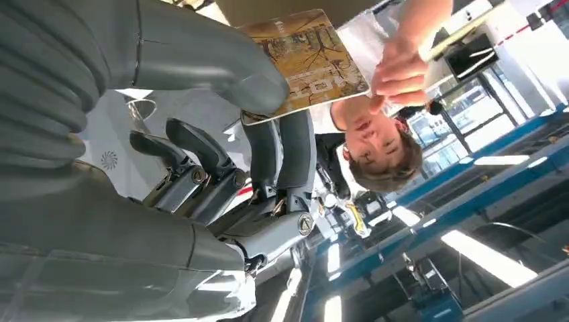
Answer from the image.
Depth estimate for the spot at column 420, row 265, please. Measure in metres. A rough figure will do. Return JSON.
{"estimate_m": 2.10}
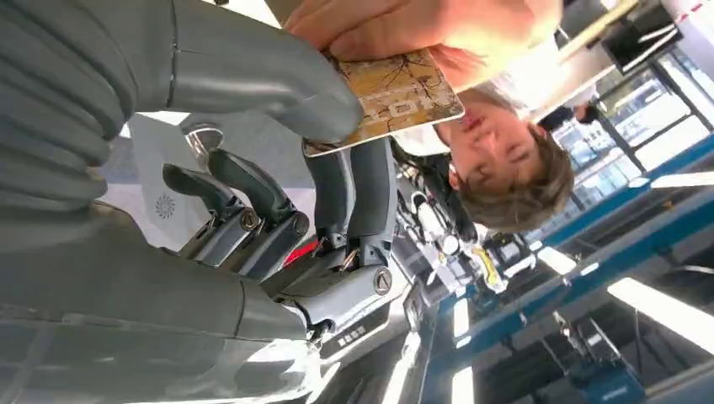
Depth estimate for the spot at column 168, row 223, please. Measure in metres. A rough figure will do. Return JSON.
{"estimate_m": 1.39}
